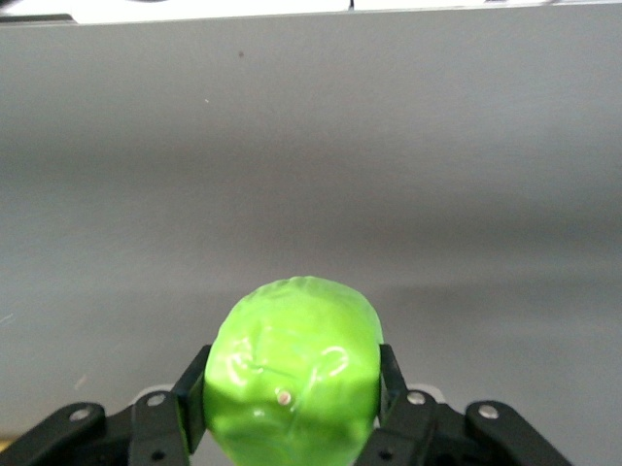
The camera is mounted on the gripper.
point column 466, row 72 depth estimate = 0.29 m
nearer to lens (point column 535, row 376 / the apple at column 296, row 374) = The apple at column 296, row 374
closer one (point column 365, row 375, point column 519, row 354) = Point column 365, row 375
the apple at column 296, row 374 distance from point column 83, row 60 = 0.32 m
